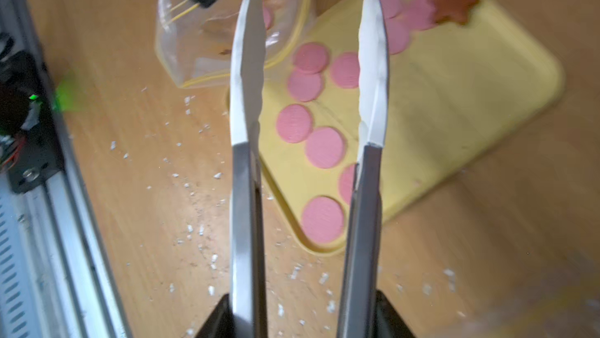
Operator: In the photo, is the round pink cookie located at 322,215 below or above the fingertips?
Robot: Above.
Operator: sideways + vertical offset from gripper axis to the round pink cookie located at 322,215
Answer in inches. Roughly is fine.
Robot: 1 in right, 4 in down.
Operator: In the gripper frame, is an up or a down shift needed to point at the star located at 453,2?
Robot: Up.
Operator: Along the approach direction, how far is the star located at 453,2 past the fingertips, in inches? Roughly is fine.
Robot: 11 in.
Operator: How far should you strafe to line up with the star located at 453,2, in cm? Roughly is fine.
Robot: 17 cm right.
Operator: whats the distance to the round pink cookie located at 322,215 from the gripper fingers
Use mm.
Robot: 189 mm.
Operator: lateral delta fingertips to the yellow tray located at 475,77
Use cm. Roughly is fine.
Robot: 19 cm right.
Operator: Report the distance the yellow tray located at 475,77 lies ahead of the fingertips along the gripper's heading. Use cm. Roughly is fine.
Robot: 23 cm.
